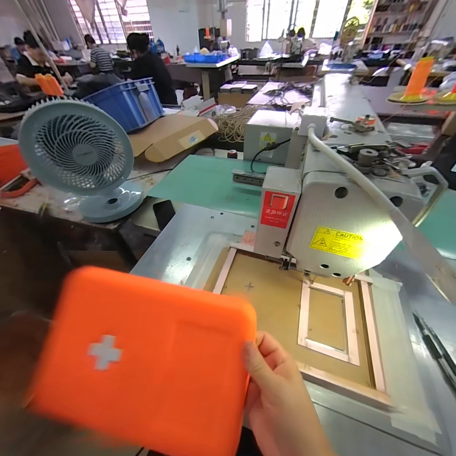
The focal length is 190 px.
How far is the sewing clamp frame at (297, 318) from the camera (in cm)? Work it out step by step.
Endpoints: (222, 251), (395, 409)
Real size ≈ 44.5 cm
Apparent size = √((395 - 222)² + (409 - 251)²) = 234 px
Distance = focal length × real size / apparent size = 190 × 44.5 / 234 = 36.1 cm
